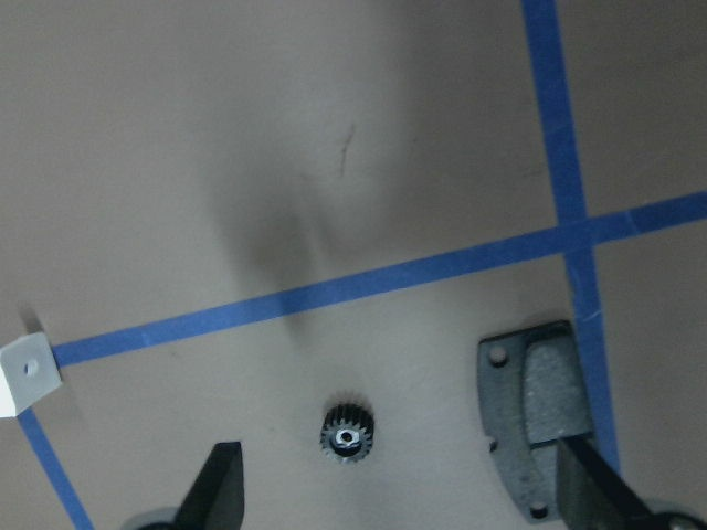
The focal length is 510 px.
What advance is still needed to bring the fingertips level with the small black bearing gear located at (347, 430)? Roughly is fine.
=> 4 centimeters from the fingertips.
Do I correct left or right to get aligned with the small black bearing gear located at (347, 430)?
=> Left for the small black bearing gear located at (347, 430).
